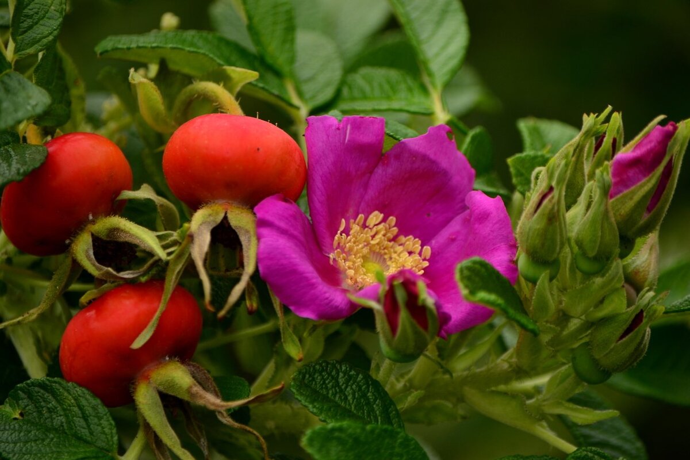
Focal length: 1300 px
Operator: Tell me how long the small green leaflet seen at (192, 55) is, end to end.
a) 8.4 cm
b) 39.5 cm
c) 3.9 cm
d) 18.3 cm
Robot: c
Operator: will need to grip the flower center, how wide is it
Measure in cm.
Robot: 1.9 cm
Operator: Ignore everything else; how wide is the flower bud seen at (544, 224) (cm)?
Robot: 0.8 cm
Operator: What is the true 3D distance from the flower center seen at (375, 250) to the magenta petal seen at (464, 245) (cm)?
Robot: 2.0 cm
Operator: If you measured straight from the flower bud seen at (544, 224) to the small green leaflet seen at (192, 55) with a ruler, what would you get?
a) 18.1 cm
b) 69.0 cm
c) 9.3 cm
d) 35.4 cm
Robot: c
